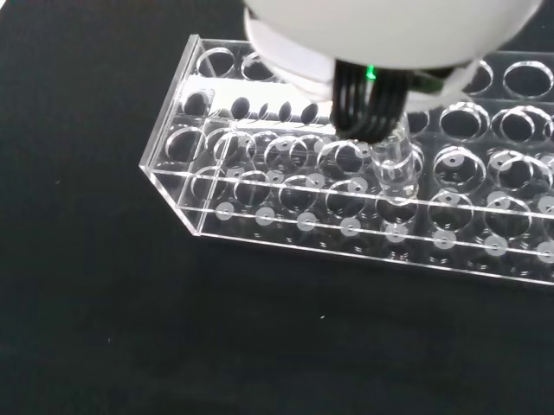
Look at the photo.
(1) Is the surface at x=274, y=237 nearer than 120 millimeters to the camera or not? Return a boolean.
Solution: False
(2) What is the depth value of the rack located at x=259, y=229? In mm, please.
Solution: ~290 millimeters.
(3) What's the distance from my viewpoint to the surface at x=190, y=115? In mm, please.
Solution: ~257 millimeters.
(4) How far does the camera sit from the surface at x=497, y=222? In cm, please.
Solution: ~26.7 centimeters.
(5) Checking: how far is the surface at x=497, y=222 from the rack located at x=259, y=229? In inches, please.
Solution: ~4.8 inches.
